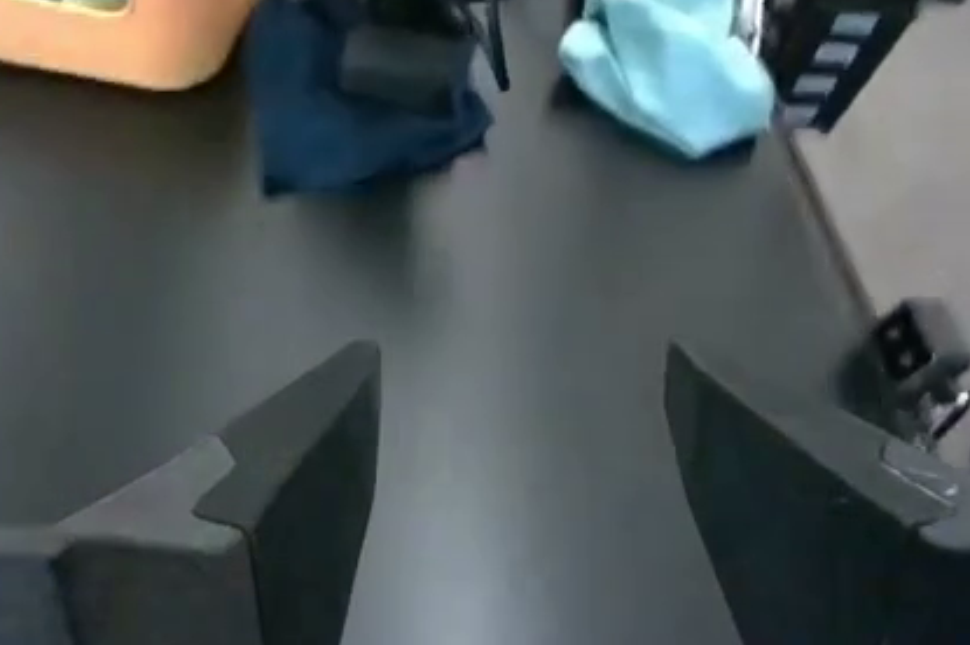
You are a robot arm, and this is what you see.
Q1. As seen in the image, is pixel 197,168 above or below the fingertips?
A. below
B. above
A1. B.

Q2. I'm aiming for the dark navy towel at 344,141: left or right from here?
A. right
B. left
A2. B.

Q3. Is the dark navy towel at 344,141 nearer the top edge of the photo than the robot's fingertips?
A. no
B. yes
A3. B.

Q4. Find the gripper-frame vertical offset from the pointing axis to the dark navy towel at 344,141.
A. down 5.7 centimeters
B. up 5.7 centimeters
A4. A.

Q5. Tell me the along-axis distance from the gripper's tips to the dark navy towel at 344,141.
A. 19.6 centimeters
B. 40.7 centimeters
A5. B.

